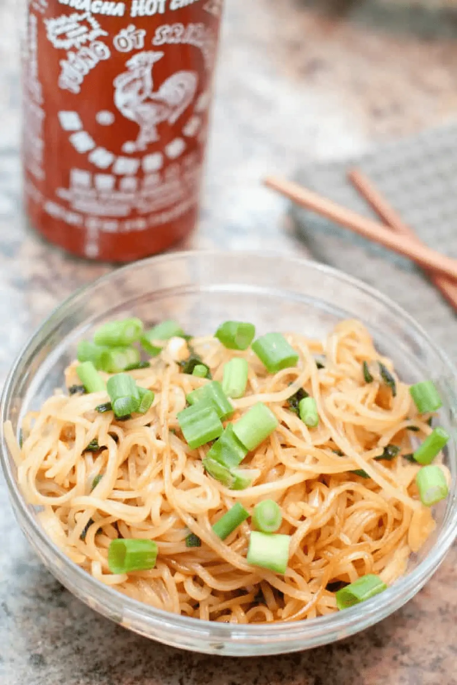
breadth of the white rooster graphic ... 27 millimeters
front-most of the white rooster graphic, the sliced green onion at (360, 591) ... the sliced green onion
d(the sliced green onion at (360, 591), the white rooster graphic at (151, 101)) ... 185 millimeters
